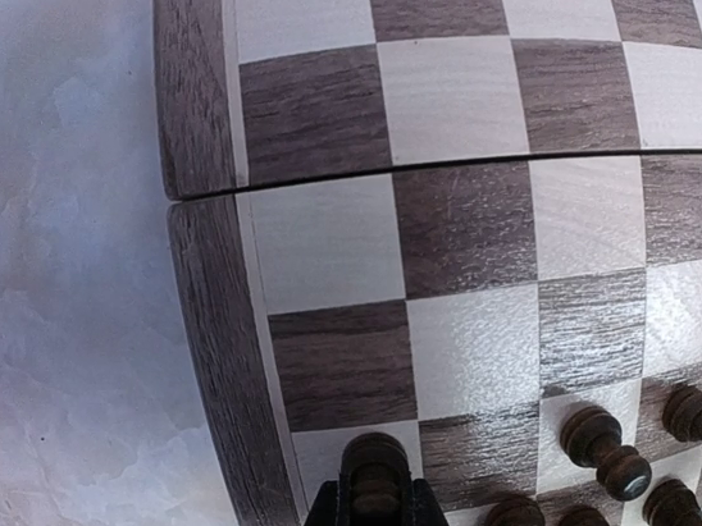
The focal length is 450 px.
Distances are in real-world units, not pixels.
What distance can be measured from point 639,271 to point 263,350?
93mm

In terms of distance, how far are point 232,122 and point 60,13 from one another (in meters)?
0.093

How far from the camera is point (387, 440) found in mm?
103

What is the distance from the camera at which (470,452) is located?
0.103m

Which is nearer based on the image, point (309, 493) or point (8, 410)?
point (309, 493)

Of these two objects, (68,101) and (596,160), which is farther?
(68,101)

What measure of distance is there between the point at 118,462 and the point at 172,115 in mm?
118

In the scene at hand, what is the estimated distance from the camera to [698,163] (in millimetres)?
92

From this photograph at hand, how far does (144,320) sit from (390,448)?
0.082 meters

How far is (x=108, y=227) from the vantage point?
124 millimetres

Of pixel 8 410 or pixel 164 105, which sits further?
pixel 8 410

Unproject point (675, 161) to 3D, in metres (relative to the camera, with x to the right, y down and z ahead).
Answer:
(0.082, -0.026, 0.092)

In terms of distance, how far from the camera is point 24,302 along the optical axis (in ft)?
0.421

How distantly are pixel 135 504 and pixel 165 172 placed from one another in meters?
0.122

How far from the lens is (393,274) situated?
0.098 metres

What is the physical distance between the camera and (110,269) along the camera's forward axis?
126 millimetres

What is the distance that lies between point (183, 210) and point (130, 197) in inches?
1.54

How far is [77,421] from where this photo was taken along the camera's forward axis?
0.133m

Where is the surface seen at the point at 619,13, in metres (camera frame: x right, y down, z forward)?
(0.067, -0.064, 0.088)

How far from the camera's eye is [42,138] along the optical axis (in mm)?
121

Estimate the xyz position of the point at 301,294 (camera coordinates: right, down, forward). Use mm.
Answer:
(-11, 7, 99)
